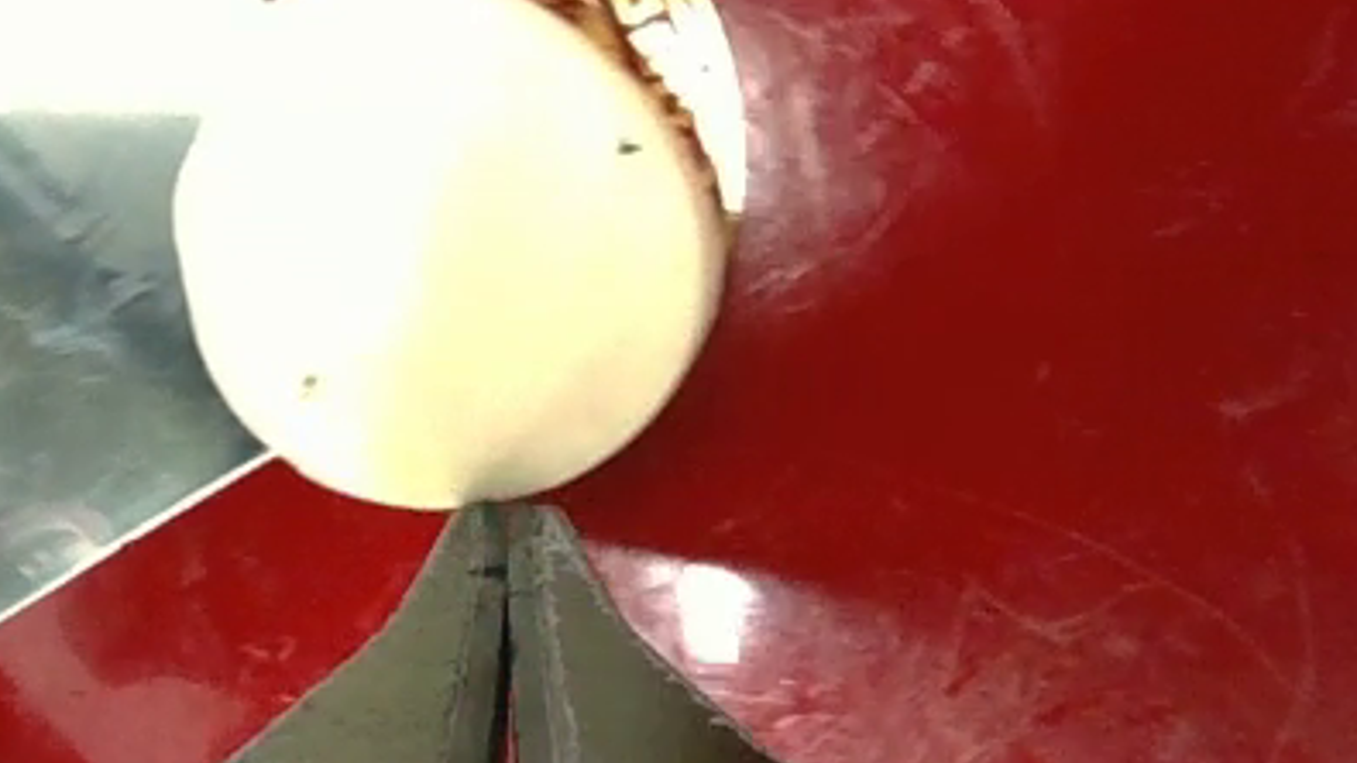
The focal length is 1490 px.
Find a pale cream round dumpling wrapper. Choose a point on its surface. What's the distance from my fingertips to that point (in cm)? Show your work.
Where the fingertips would meet: at (513, 538), depth ~ 14.9 cm
Pale cream round dumpling wrapper: at (444, 190), depth ~ 13.7 cm
Ahead = object depth - fingertip depth = 13.7 - 14.9 = -1.2 cm
Right of the fingertips ~ -0.6 cm
Down from the fingertips ~ -3.3 cm
Straight-line distance = sqrt(ahead**2 + right**2 + down**2) = sqrt((-1.2)**2 + (-0.6)**2 + (-3.3)**2) = 3.6 cm
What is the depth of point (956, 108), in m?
0.124
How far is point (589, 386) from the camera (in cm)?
13.9
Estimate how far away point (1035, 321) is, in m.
0.128
